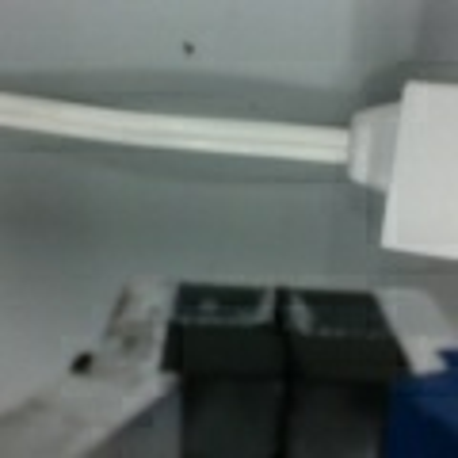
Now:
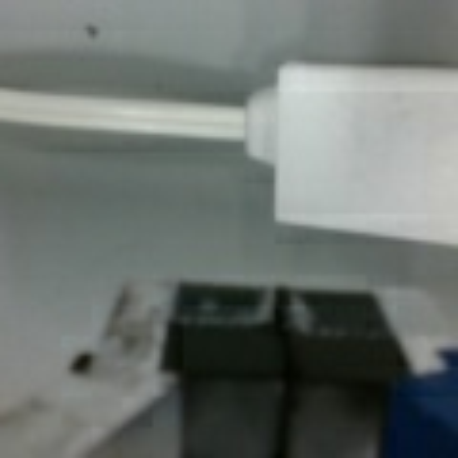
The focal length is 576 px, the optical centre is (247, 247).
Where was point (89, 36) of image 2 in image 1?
[185, 54]
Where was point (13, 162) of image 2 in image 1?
[91, 184]
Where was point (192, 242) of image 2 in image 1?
[272, 271]
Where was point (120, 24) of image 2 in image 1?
[217, 43]
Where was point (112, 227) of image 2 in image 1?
[189, 253]
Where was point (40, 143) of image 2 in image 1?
[121, 164]
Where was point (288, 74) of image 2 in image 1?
[413, 89]
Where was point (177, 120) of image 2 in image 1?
[275, 141]
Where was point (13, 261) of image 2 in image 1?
[81, 287]
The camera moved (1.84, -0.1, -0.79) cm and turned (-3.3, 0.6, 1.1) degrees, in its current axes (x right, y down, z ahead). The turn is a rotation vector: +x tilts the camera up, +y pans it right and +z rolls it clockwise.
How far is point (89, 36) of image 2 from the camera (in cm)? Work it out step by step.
Same point in image 1: (185, 54)
Lens distortion: small
Without the rotation = (185, 54) rotated by (3.3, -0.6, -1.1) degrees = (173, 17)
Disparity in x = 173 − 89 = 84 px
Pixels from centre = 173 − 247 = -74 px
Depth = (focal length × move right − pixels from centre × move ahead) ÷ disparity = (576 × 1.84 − (-74) × (-0.79)) ÷ 84 = (1059.84 − 58.46) ÷ 84 = 1001.38 ÷ 84 = 11.9 cm
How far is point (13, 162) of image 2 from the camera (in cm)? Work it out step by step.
Same point in image 1: (91, 184)
Lens distortion: small
Without the rotation = (91, 184) rotated by (3.3, -0.6, -1.1) degrees = (82, 153)
Disparity in x = 82 − 13 = 69 px
Pixels from centre = 82 − 247 = -165 px
Depth = (focal length × move right − pixels from centre × move ahead) ÷ disparity = (576 × 1.84 − (-165) × (-0.79)) ÷ 69 = (1059.84 − 130.35) ÷ 69 = 929.49 ÷ 69 = 13.5 cm
